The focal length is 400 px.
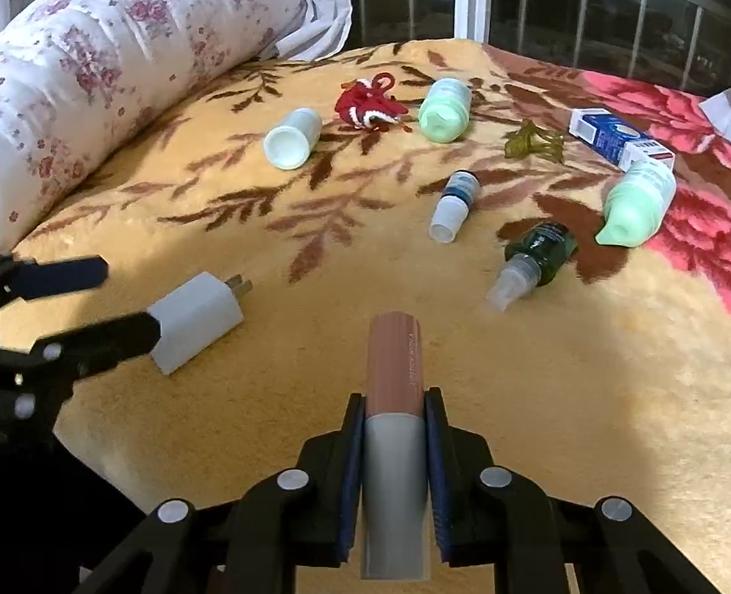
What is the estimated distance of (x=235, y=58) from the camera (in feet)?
1.705

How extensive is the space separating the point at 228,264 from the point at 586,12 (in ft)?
2.362

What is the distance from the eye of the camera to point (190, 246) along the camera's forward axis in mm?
265

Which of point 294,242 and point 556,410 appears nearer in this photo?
point 556,410

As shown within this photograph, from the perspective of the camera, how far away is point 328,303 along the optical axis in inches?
8.39

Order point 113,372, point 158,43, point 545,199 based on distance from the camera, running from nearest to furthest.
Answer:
point 113,372 → point 545,199 → point 158,43

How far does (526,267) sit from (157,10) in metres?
0.512

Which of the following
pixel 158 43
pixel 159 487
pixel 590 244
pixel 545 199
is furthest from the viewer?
pixel 158 43

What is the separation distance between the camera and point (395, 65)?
0.509 meters

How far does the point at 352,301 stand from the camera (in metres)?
0.215

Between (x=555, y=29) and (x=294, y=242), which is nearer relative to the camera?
(x=294, y=242)

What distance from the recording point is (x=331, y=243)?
265mm

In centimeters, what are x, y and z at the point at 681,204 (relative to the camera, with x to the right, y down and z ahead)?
(29.2, -9.0, 27.3)

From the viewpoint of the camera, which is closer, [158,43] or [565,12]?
[158,43]

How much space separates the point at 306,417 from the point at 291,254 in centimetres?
12.0

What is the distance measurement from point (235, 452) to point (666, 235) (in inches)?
13.34

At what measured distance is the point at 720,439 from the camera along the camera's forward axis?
0.128 m

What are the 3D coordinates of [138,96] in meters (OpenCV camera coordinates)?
(-0.286, -0.248, 0.383)

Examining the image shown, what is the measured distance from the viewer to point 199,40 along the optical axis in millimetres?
419

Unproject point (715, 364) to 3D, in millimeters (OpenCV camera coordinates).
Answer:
(213, 40, 168)

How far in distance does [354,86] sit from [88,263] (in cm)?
29.8

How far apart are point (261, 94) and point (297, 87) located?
0.051 m

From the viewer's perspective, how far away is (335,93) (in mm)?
465
